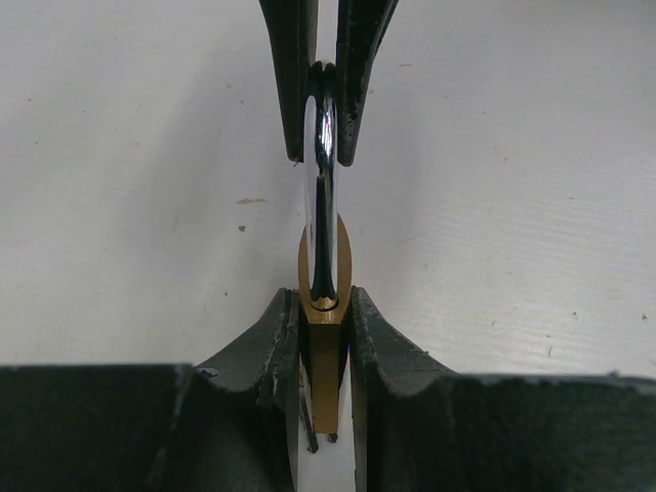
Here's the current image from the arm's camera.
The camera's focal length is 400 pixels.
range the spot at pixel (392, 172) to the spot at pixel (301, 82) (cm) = 12
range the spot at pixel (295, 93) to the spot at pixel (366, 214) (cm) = 11
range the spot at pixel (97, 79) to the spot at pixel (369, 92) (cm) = 18
